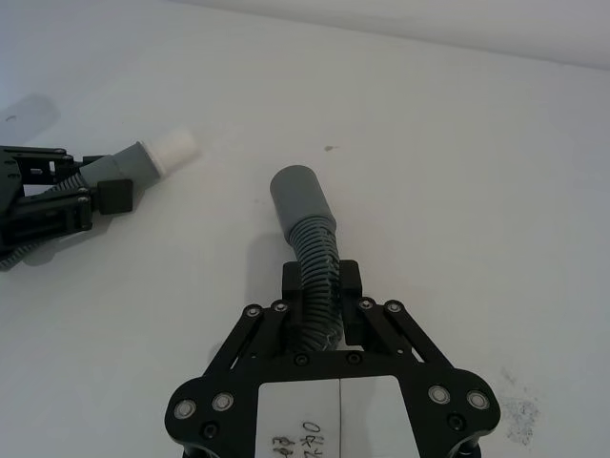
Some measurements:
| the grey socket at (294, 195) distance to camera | 0.188 meters. |
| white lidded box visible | No. |
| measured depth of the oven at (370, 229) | No oven in view. |
